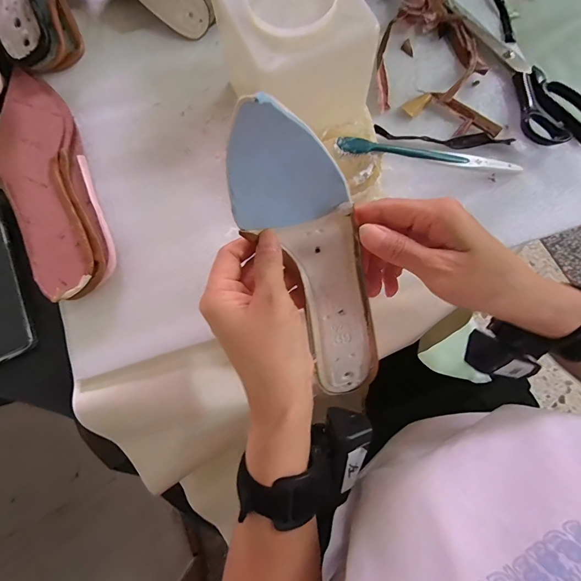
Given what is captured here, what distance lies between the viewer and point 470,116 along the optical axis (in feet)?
1.13

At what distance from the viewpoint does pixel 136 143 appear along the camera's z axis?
352 millimetres

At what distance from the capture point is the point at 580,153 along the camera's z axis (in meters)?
0.33

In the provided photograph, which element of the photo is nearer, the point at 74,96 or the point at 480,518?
the point at 480,518

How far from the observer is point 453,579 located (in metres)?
0.16

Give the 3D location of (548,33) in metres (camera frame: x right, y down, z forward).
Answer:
(0.290, -0.289, 0.386)

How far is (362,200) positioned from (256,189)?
0.418 feet

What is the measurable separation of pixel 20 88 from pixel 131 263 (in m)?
0.25

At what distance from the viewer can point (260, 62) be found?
247 millimetres

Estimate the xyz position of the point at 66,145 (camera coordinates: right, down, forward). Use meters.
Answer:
(-0.224, -0.145, 0.343)

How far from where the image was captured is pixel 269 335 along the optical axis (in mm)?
198

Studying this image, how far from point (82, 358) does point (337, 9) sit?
13.48 inches

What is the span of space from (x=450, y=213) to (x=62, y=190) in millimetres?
342

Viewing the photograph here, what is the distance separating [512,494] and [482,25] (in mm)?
454

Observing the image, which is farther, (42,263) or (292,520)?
(42,263)

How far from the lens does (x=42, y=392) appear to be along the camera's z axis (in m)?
0.31

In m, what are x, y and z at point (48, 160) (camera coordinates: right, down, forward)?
(-0.241, -0.129, 0.341)

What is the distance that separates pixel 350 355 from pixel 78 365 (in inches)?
9.19

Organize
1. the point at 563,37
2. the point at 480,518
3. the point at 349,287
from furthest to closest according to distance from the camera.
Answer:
1. the point at 563,37
2. the point at 349,287
3. the point at 480,518

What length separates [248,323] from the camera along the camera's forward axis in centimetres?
19.9

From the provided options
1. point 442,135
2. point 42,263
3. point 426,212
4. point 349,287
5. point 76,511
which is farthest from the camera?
point 76,511

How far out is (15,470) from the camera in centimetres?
49.6

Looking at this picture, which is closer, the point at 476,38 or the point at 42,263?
the point at 42,263
